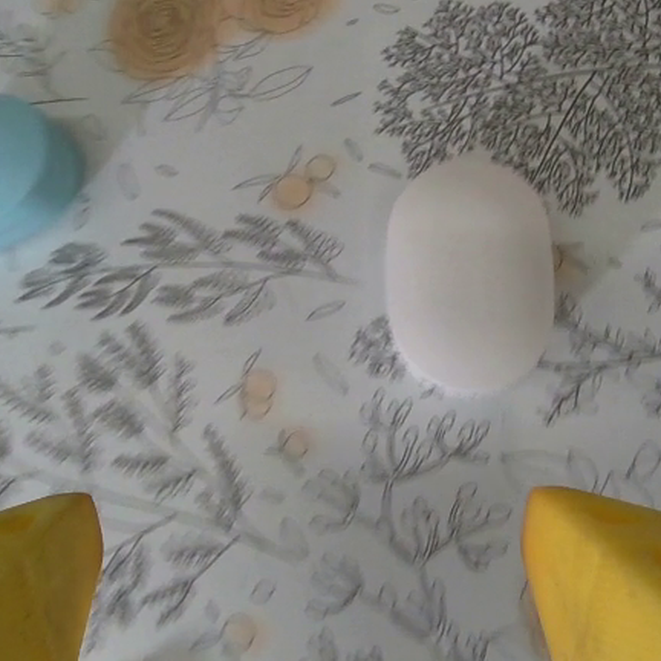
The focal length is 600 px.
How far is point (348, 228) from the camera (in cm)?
18.0
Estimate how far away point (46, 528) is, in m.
0.078
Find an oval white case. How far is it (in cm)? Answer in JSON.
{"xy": [468, 273], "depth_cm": 14.5}
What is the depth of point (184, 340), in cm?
18.5
